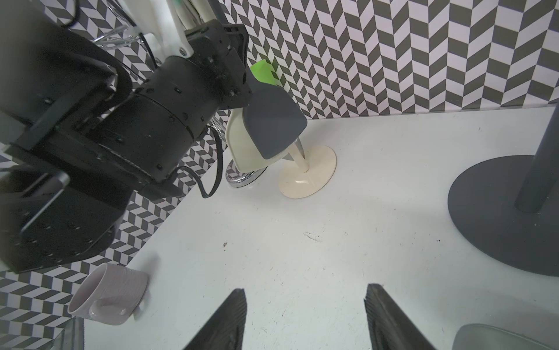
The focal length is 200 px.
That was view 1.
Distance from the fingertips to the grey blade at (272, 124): 26.6 cm.
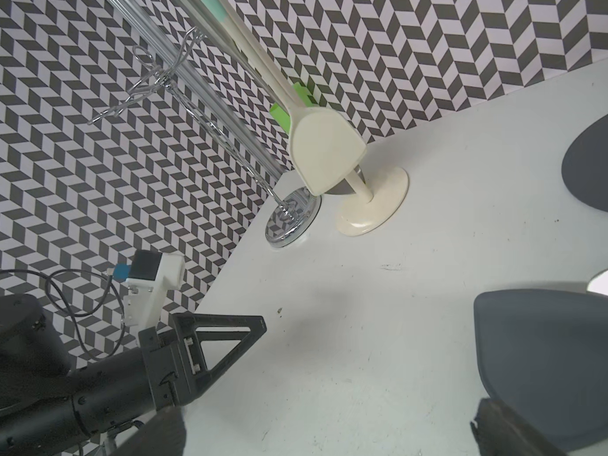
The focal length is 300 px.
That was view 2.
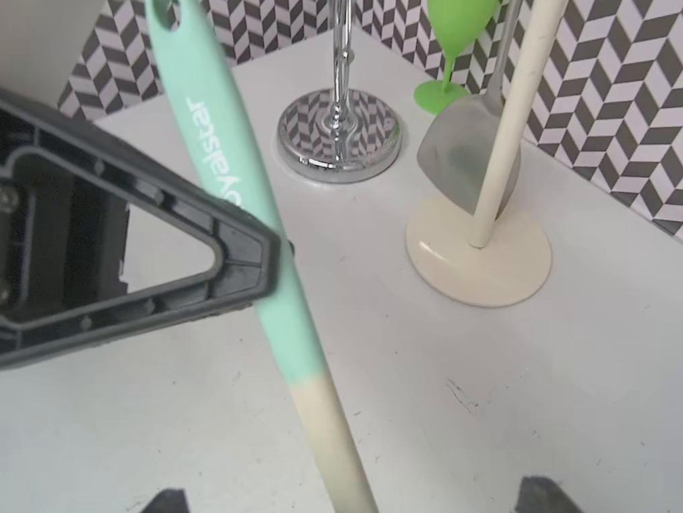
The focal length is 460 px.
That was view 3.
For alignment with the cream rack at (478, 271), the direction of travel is right.
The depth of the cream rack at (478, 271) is 42.9 cm.
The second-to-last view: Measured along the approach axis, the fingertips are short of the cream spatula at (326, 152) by 37.1 cm.
